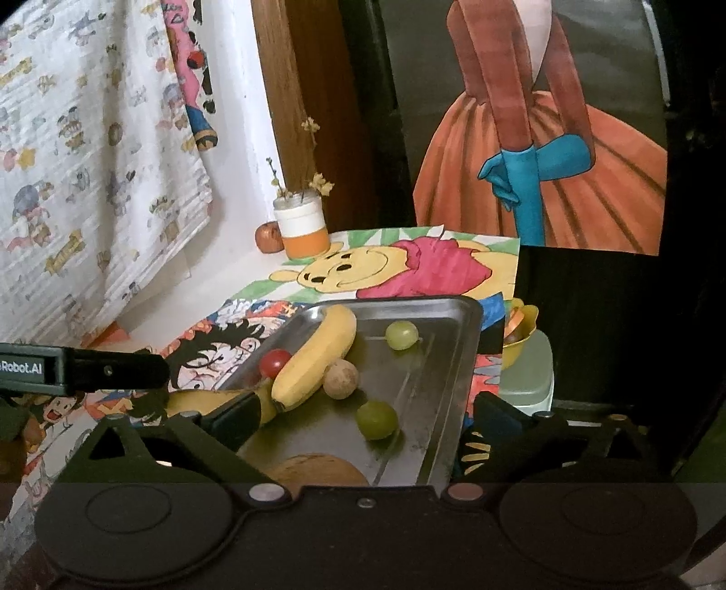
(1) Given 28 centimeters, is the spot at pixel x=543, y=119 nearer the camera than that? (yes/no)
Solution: no
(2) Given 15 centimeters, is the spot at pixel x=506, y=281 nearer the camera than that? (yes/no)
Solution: no
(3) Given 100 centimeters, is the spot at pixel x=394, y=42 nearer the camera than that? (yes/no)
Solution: yes
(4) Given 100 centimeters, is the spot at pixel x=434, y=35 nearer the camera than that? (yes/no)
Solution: yes
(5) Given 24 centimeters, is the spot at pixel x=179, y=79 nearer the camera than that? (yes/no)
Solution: no
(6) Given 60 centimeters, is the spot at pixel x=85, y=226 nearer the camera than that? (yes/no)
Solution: yes
